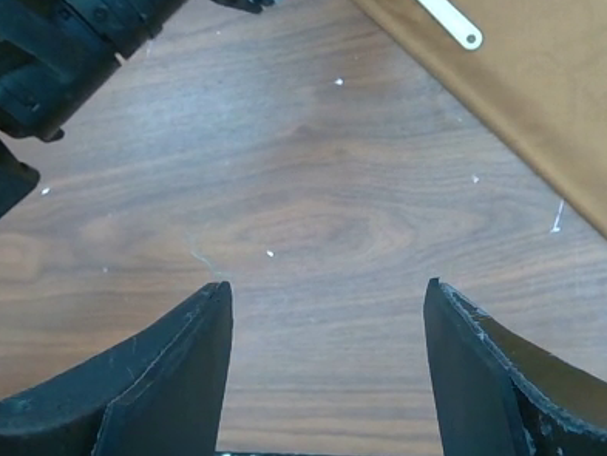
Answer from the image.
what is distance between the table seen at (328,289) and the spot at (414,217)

The distance is about 0.087 m.

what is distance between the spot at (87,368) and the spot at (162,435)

The distance is about 0.015 m.

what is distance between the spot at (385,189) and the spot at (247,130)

The distance is about 0.117 m.

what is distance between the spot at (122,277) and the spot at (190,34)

The distance is about 0.208 m.

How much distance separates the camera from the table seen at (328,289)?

It's roughly 0.465 m from the lens.

